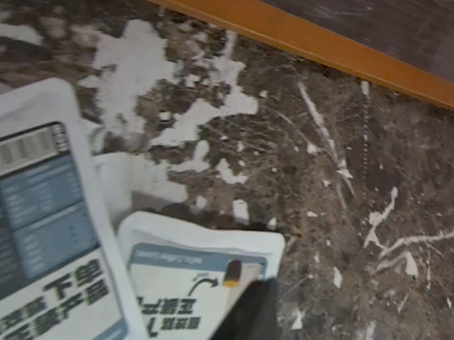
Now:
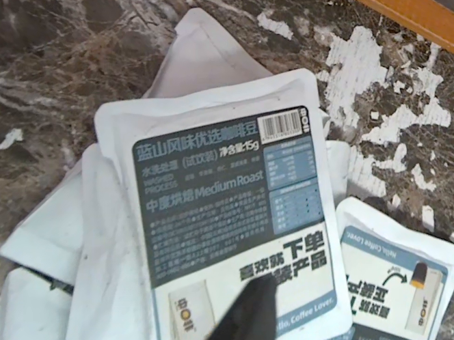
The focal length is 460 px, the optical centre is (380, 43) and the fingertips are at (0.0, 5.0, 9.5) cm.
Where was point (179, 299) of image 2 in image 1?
out of view
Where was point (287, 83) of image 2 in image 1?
[30, 98]
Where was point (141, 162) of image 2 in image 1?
out of view
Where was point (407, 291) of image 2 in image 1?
[219, 293]
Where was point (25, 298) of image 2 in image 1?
out of view
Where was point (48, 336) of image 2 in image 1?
out of view
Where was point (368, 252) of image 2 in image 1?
[166, 266]
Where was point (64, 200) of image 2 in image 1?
out of view
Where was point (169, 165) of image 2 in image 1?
out of view
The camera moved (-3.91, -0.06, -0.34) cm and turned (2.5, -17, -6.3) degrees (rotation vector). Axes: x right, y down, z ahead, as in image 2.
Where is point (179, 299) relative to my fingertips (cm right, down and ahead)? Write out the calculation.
Same point in image 1: out of view, so can't triangulate
Estimated depth ~ 18.7 cm
Right of the camera ~ -8.2 cm
Down from the camera ~ 9.8 cm
Offset = (right, down, depth) - fingertips = (-8.2, 9.8, 18.7) - (0.0, 5.0, 9.5) = (-8.2, 4.8, 9.2) cm
Would closing now pinch that exact spot? no
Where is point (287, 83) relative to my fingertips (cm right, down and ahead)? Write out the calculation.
Same point in image 1: (30, 98)
Lens distortion: small
With the camera's turn undone = (30, 98) rotated by (-2.5, 17, 6.3) degrees = (205, 82)
Shift in x = 205 - 287 = -82 px
Pixels from centre = 205 - 380 = -175 px
Depth = (focal length * move right - pixels from centre * move ahead) / shift = (460 * (-3.91) - (-175) * (-0.34)) / (-82) = (-1798.6 - 59.5) / (-82) = -1858.1 / (-82) = 22.7 cm
Right of the camera = (x - centre x) * depth / focal length = (287 - 380) * 22.7 / 460 = -4.6 cm
Down from the camera = (y - centre y) * depth / focal length = (83 - 43) * 22.7 / 460 = 2.0 cm
Offset = (right, down, depth) - fingertips = (-4.6, 2.0, 22.7) - (0.0, 5.0, 9.5) = (-4.6, -3.0, 13.2) cm
Would closing now pinch that exact spot? no
